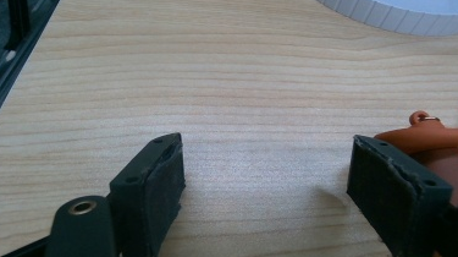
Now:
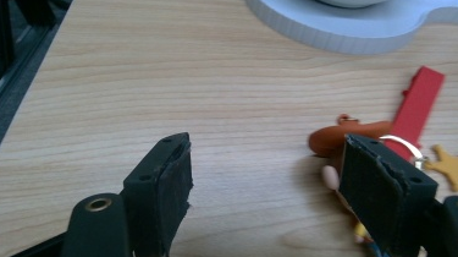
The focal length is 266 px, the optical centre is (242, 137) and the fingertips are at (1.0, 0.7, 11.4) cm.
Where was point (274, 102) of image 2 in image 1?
[321, 89]
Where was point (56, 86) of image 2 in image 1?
[61, 57]
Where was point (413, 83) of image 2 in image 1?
out of view
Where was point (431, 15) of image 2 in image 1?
out of view
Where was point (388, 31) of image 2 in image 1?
out of view
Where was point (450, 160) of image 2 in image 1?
out of view
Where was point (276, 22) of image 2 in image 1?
out of view
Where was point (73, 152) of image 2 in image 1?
[78, 140]
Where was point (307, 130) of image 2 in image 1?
[361, 127]
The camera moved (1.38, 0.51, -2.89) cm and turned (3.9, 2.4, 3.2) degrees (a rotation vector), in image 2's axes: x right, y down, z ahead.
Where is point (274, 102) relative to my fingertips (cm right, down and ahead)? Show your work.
Match in image 1: (321, 89)
Lens distortion: small
Corrected for the turn = (321, 89) rotated by (-3.9, -2.4, -3.2) degrees = (306, 104)
Parallax in x = 306 - 274 = 32 px
Pixels from centre = 306 - 242 = 64 px
Depth = (focal length * move right - pixels from centre * move ahead) / parallax = (266 * 1.38 - 64 * (-2.89)) / 32 = (367.08 - (-184.96)) / 32 = 552.04 / 32 = 17.3 cm
Right of the camera = (x - centre x) * depth / focal length = (274 - 242) * 17.3 / 266 = 2.1 cm
Down from the camera = (y - centre y) * depth / focal length = (102 - 137) * 17.3 / 266 = -2.3 cm
Offset = (right, down, depth) - fingertips = (2.1, -2.3, 17.3) - (1.0, 0.7, 11.4) = (1.1, -3.0, 5.9) cm
Would the fingertips close on that exact spot? no
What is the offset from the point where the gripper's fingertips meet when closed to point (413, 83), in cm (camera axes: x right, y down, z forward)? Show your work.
Match in image 1: out of view, so can't triangulate
Depth: about 18.5 cm
Right of the camera = (x - centre x) * depth / focal length = (413 - 242) * 18.5 / 266 = 11.9 cm
Down from the camera = (y - centre y) * depth / focal length = (83 - 137) * 18.5 / 266 = -3.8 cm
Offset = (right, down, depth) - fingertips = (11.9, -3.8, 18.5) - (1.0, 0.7, 11.4) = (10.9, -4.5, 7.1) cm
Would the fingertips close on that exact spot? no
